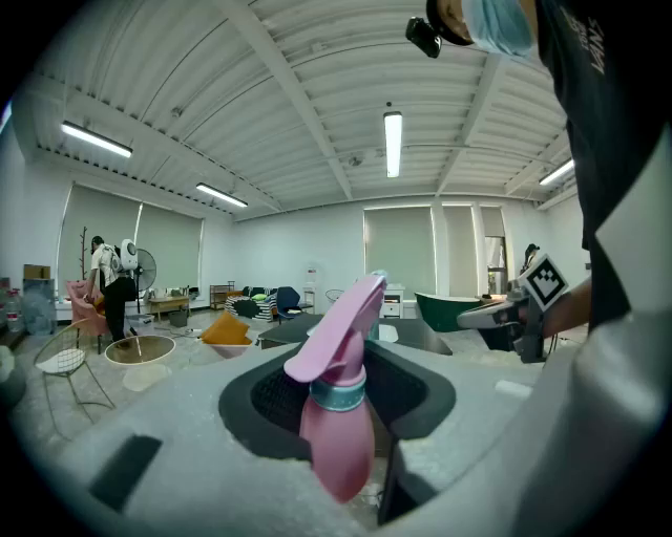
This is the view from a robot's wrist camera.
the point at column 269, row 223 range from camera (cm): 431.7
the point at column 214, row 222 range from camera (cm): 392.5
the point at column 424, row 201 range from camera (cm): 325.3
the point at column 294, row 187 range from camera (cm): 327.2
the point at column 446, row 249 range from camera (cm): 308.2
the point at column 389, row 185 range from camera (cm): 318.7
